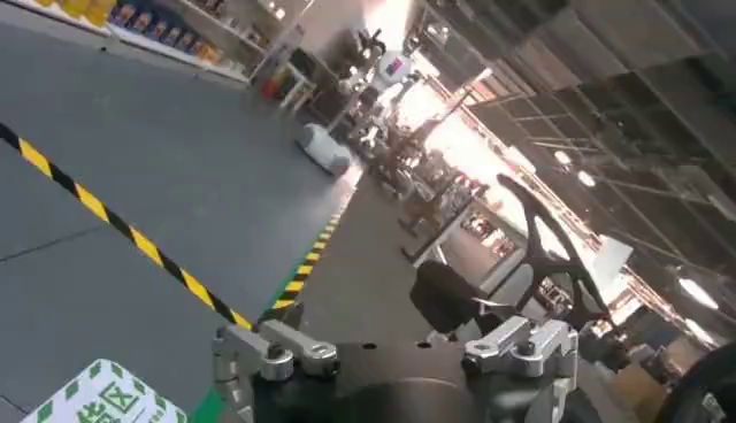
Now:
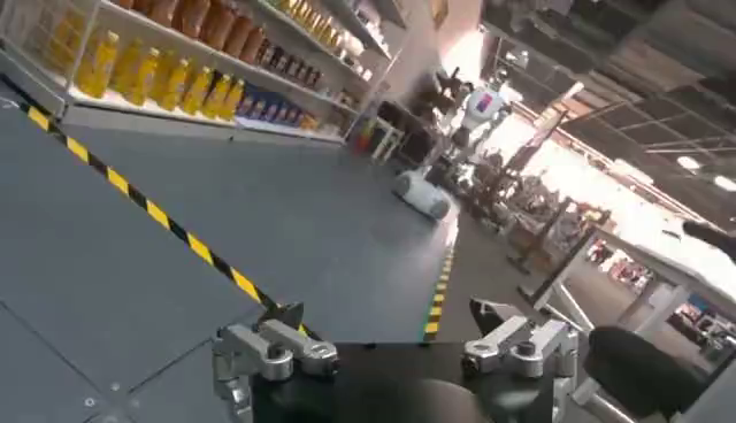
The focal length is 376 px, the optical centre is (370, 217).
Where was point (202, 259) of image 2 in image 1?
[37, 169]
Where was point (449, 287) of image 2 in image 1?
[331, 238]
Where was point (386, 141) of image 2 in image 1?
[297, 91]
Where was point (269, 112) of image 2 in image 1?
[157, 29]
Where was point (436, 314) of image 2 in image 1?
[312, 259]
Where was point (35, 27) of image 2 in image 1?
out of view
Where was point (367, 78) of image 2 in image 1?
[279, 17]
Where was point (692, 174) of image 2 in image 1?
[565, 168]
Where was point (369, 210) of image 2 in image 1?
[263, 155]
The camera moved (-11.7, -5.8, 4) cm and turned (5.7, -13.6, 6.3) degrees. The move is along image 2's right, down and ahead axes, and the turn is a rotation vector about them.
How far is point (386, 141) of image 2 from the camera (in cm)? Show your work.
Same point in image 1: (297, 91)
Lens distortion: small
Corrected for the turn = (297, 91) rotated by (-5.7, 13.6, -6.3) degrees = (377, 137)
Parallax in x = 377 − 386 = -9 px, too small to triangulate
Estimated depth ≈ 486.3 cm
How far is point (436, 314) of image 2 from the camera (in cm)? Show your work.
Same point in image 1: (312, 259)
Lens distortion: small
Corrected for the turn = (312, 259) rotated by (-5.7, 13.6, -6.3) degrees = (409, 298)
Parallax in x = 409 − 436 = -27 px
Pixels from centre = 409 − 370 = 39 px
Depth = (focal length × move right − pixels from centre × move ahead) / parallax = (376 × (-11.7) − 39 × 4) / (-27) = (-4399.2 − 156) / (-27) = -4555.2 / (-27) = 168.7 cm
